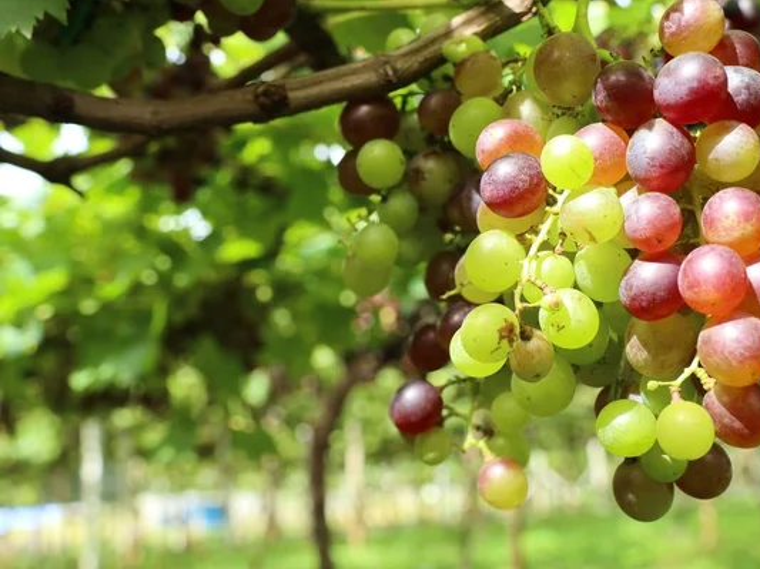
Tell me the distance between the camera and the grape stem @ 535,251. Roughly is fine. Say it as you would aloud.

three hundred sixty-eight millimetres

Depth estimate for the ripe grape @ 736,348, please. Roughly is fine. Say it as you would aloud.

three hundred thirty-two millimetres

Please give distance of the grape stem @ 535,251 from the single grape @ 415,408. Roughly is fine. Say it as you would aloud.

eighty-seven millimetres

The ripe grape @ 736,348 to the green grape @ 546,391, how far? Roughly is fine. Say it as you would aloud.

seventy-eight millimetres

Check which of the single grape @ 415,408 and the point at 735,150 is farther from the camera.

the single grape @ 415,408

